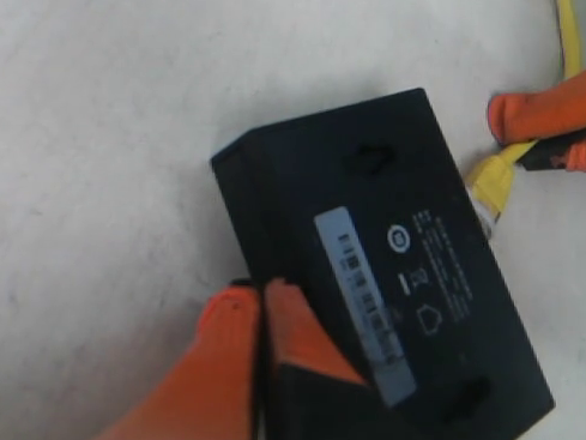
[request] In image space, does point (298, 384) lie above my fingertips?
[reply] No.
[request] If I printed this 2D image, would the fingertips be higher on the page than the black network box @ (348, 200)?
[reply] No.
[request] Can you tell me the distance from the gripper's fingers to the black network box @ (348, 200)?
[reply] The gap from the gripper tips to the black network box @ (348, 200) is around 30 mm.
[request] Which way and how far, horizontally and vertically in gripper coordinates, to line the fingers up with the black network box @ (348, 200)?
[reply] To line the gripper up with the black network box @ (348, 200) in its own frame, it should move 17 mm to the right and 21 mm up.
